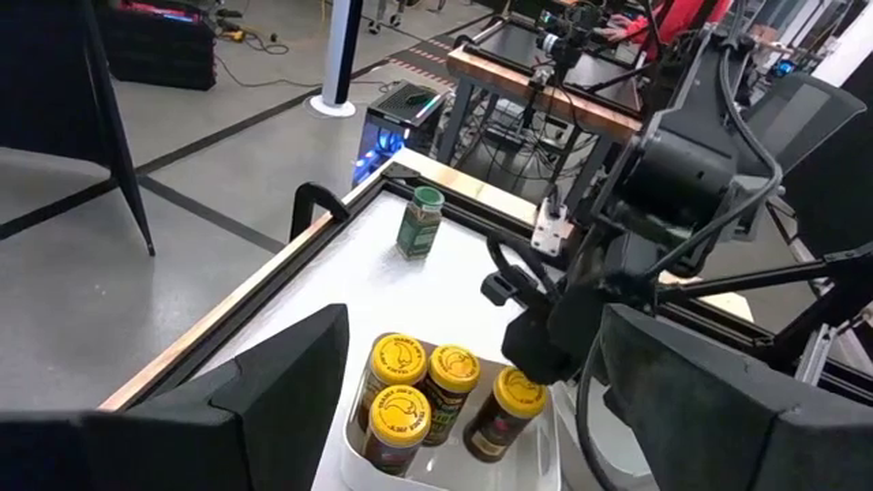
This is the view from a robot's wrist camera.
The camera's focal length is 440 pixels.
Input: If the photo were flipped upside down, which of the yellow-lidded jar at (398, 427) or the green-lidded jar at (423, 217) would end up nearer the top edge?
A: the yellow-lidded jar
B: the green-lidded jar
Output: A: the yellow-lidded jar
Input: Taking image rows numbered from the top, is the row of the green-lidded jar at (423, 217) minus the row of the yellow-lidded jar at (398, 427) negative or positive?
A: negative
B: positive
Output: A: negative
